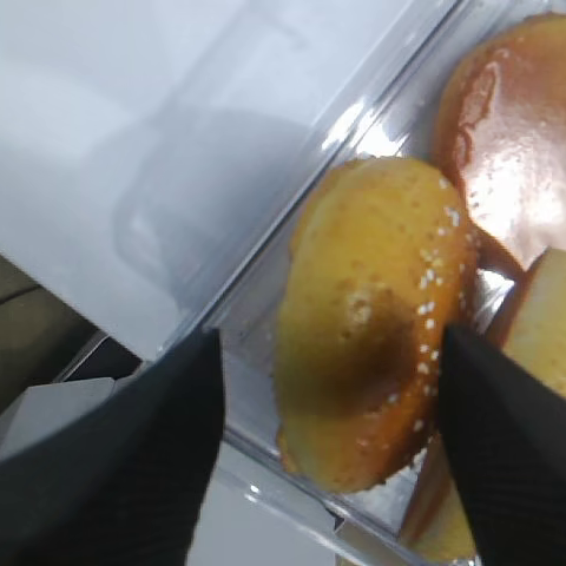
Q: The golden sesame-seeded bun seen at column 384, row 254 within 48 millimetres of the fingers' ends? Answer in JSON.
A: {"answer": true}
